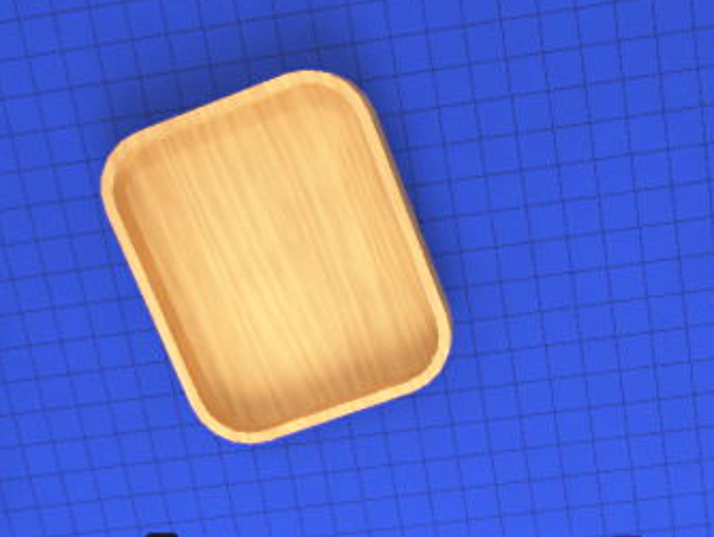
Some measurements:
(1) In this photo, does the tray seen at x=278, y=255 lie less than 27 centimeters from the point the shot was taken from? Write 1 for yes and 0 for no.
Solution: 0
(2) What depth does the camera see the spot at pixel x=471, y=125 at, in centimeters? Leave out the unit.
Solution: 40.3
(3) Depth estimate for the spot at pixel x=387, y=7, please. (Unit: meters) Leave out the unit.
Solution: 0.401
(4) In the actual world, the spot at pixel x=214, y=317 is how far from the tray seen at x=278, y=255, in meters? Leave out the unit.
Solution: 0.041
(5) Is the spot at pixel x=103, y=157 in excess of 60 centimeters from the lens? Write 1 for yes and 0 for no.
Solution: 0
